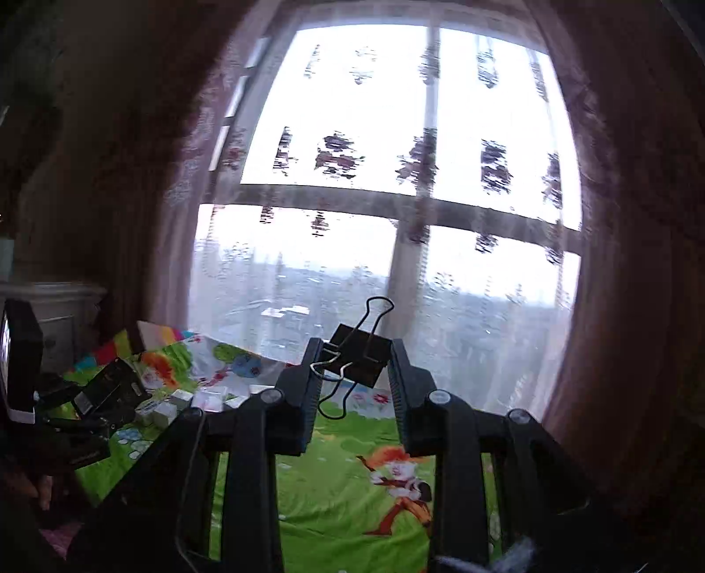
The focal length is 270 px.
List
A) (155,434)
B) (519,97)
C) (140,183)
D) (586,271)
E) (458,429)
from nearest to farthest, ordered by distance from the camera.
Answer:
(458,429), (155,434), (586,271), (140,183), (519,97)

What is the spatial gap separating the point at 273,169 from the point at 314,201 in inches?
7.61

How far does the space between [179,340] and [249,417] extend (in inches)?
30.65

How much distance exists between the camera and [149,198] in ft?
1.881

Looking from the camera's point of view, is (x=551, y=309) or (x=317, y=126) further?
(x=317, y=126)

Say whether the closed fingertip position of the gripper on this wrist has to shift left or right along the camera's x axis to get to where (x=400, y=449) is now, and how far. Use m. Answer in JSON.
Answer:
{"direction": "right", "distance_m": 0.093}

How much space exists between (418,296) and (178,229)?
0.706m

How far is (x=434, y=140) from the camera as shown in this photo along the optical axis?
2.319 ft

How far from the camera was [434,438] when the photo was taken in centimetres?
6.7

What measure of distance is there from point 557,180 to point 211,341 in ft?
3.953

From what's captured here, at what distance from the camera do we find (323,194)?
759 mm

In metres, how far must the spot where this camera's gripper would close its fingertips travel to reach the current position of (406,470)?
0.440

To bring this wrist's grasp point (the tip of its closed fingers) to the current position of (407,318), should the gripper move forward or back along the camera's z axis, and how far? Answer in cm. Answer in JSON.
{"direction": "forward", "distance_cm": 59.7}

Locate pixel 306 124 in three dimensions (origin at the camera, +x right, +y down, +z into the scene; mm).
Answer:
(-160, -496, 781)

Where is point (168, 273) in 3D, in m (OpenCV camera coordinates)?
(-0.525, -0.004, 0.631)

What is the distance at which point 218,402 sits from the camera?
1.553 feet

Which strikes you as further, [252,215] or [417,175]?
[252,215]

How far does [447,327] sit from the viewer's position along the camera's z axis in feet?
2.336

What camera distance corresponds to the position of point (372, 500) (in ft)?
1.025

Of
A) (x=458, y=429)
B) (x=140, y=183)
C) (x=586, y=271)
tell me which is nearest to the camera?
(x=458, y=429)

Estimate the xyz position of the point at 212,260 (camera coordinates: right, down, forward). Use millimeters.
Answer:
(-483, -49, 824)

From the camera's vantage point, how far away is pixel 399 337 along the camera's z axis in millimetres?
727

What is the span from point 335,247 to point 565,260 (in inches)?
27.01

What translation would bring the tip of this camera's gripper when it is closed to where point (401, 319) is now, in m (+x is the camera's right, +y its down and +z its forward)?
(0.124, 0.084, 0.600)

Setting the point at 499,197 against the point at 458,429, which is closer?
the point at 458,429

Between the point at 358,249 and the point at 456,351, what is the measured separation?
40.3cm

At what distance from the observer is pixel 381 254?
0.756 m
